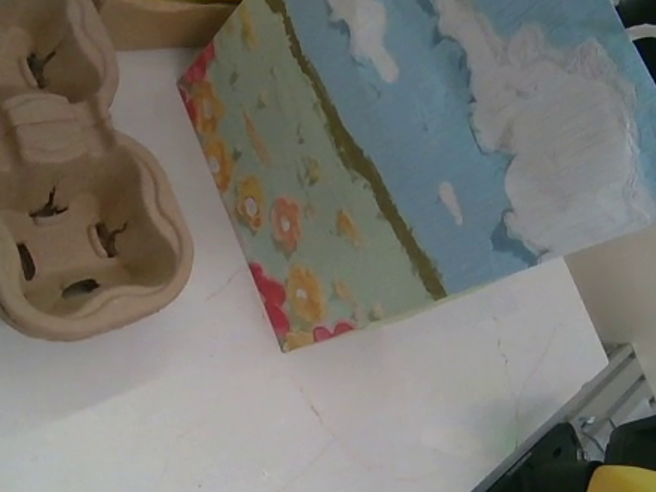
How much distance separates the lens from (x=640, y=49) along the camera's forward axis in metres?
0.248

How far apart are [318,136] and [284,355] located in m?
0.156

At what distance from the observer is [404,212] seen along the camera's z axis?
30.2 centimetres

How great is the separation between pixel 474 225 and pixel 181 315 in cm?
18.8

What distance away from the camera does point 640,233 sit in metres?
0.724

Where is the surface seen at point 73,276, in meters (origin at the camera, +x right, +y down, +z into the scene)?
(-0.138, 0.016, 0.307)

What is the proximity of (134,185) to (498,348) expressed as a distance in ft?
1.279

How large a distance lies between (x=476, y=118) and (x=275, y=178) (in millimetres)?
142

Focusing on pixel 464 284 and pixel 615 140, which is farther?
pixel 464 284

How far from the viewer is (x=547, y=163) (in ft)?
0.811

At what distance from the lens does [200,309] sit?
37.2 centimetres

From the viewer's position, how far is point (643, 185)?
0.744 ft

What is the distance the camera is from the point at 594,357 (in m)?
0.679

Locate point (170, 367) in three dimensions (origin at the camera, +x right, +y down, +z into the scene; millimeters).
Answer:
(-95, 73, 344)

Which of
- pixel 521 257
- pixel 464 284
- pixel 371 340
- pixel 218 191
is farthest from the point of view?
pixel 371 340

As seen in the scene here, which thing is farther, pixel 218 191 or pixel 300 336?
pixel 218 191

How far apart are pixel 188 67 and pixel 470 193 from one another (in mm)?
256

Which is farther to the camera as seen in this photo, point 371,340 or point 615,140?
point 371,340

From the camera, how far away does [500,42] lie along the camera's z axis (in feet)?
0.819

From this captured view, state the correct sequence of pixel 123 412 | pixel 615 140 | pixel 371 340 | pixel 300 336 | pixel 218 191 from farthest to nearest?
pixel 371 340
pixel 218 191
pixel 300 336
pixel 123 412
pixel 615 140

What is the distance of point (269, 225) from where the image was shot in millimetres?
383

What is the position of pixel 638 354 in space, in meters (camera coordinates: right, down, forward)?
(0.386, 0.136, 0.752)

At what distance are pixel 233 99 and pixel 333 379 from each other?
0.206m
